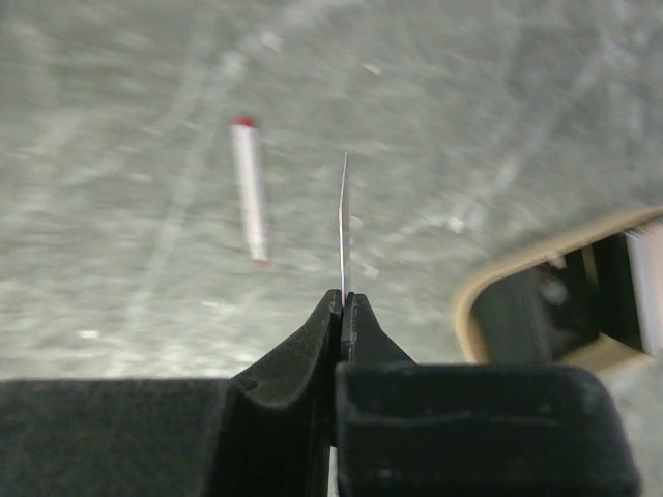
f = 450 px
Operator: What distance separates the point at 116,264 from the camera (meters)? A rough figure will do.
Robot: 0.36 m from the camera.
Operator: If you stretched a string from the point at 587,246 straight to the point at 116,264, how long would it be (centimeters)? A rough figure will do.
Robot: I'd say 36 cm.
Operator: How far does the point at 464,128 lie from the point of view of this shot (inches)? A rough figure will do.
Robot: Roughly 13 in from the viewpoint.
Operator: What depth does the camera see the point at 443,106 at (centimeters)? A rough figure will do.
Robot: Close to 33 cm.
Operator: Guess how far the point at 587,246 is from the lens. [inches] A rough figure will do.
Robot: Around 13 in.
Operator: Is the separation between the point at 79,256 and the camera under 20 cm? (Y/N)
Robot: N.
